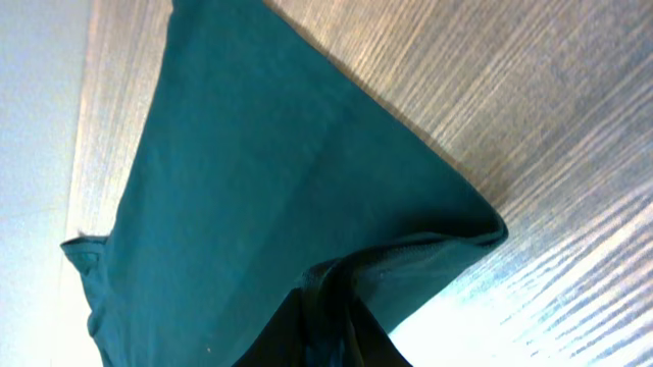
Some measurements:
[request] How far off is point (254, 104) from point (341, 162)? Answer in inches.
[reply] 3.3 in.
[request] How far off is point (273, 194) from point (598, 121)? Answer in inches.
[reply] 7.4 in.
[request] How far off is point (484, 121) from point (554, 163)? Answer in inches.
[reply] 1.4 in.
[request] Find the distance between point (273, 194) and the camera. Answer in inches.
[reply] 9.6 in.
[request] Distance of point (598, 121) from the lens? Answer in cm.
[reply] 13.2 cm.
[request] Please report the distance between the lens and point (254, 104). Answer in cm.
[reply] 24.2 cm.
